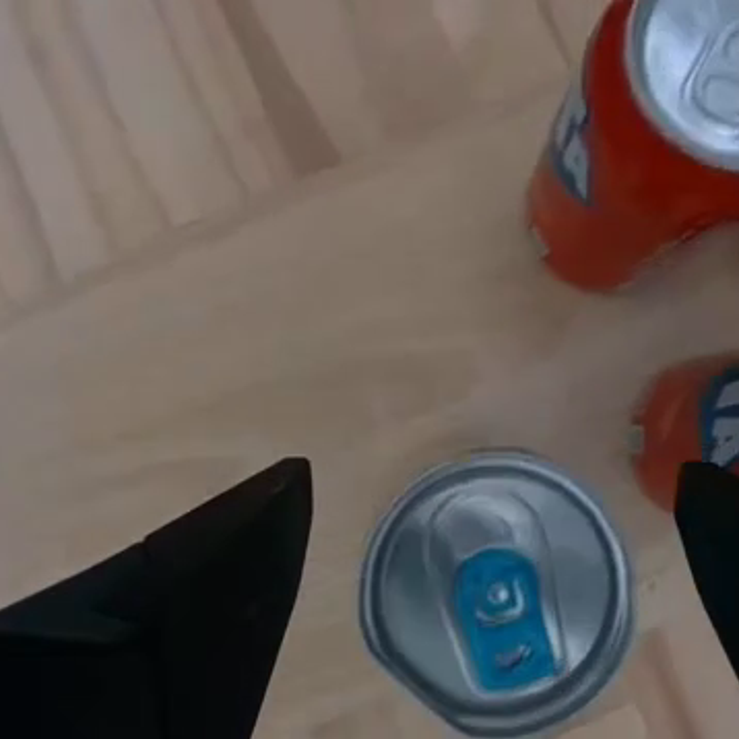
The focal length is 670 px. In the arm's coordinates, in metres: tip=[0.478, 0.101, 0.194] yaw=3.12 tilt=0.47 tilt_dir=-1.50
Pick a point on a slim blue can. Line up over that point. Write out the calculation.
Slim blue can: pixel (494, 591)
Spot straight below the gripper: (501, 489)
Gap right in the image ≈ -0.002 m
Gap up in the image ≈ -0.018 m
Image right, in the arm's axes = (cos(yaw), sin(yaw)) = (cos(3.12), sin(3.12)) = (-1.000, 0.022)
Image up, in the arm's axes = (-sin(yaw), cos(yaw)) = (-0.022, -1.000)
Move = gap right × image right + gap up × image up = -0.002 × (-1.000, 0.022) + (-0.018) × (-0.022, -1.000) = (0.002, 0.018) m
New position = tip + move = (0.478, 0.101) + (0.002, 0.018) = (0.480, 0.119) m
Distance to move = √(0.002² + 0.018²) = 0.018 m
Lined up to begin with (within 0.02 m)? 0.018 < 0.02, so yes
